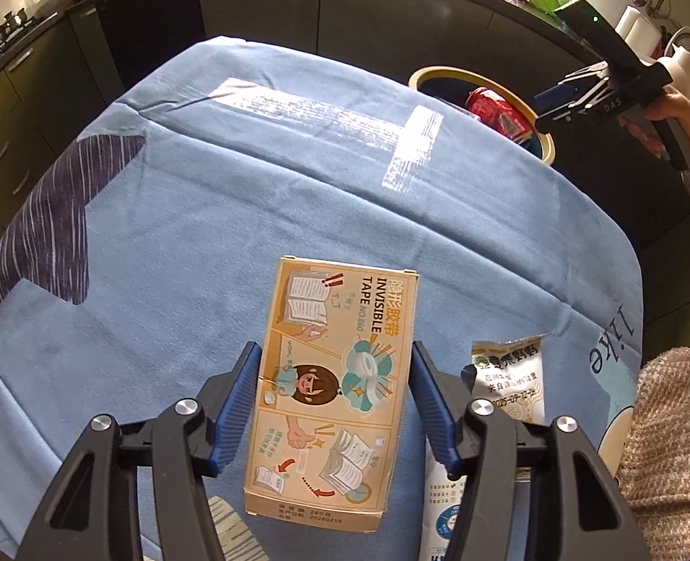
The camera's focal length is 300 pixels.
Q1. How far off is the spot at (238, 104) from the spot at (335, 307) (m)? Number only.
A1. 0.215

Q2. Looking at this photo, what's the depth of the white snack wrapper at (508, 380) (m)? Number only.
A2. 0.132

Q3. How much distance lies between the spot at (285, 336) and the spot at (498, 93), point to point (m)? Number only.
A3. 0.511

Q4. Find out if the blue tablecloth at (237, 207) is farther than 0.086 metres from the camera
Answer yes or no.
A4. Yes

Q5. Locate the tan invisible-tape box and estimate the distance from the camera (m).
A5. (336, 385), 0.107 metres

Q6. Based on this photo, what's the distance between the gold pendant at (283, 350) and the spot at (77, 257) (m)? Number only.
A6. Not found

